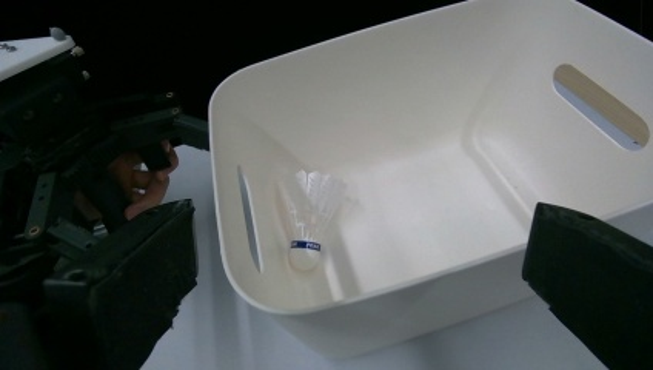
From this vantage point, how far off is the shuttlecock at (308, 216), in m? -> The camera is 0.304 metres from the shuttlecock at (308, 216).
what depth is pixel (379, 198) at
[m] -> Roughly 0.329 metres from the viewpoint.
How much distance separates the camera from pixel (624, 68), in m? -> Roughly 0.214 metres.
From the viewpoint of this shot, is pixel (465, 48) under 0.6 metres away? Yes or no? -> Yes
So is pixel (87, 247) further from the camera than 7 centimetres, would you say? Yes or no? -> Yes
